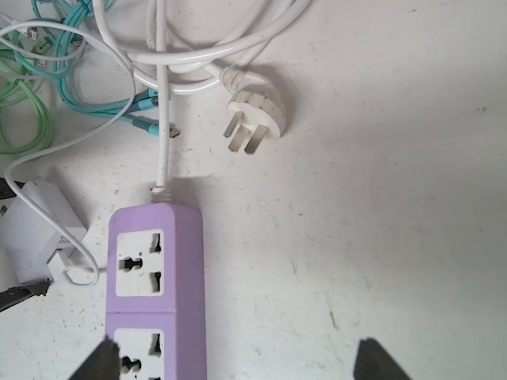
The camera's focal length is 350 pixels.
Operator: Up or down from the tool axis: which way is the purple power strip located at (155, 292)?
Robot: It's down.
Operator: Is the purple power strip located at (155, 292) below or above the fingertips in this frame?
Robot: The purple power strip located at (155, 292) appears above the fingertips in the frame.
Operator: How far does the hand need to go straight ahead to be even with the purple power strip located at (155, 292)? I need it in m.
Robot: That'd be 0.079 metres.
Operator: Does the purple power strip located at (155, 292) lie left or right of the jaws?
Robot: The purple power strip located at (155, 292)? left.
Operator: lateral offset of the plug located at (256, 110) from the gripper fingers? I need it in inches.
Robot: Best guess: 0.5 inches right.
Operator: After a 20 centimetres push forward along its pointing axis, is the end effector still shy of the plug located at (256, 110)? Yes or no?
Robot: no
